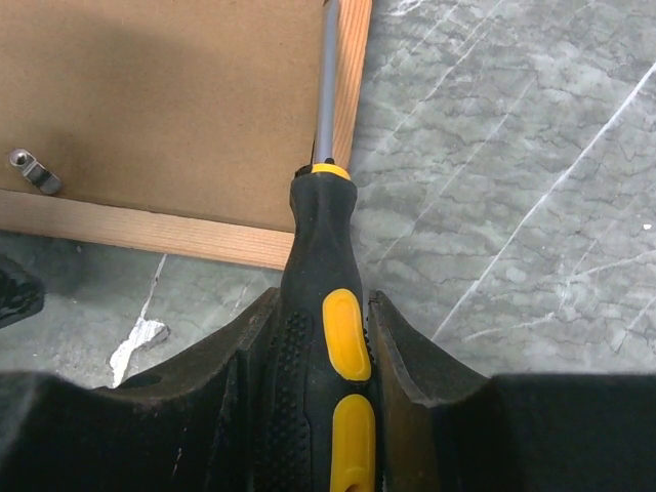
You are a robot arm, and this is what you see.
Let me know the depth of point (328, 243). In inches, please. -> 4.8 inches
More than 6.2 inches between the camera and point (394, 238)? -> yes
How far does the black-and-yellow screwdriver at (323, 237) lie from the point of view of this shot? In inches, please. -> 4.8 inches
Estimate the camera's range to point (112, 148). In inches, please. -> 7.2 inches
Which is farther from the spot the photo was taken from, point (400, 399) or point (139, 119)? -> point (139, 119)
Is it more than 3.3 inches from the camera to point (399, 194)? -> yes
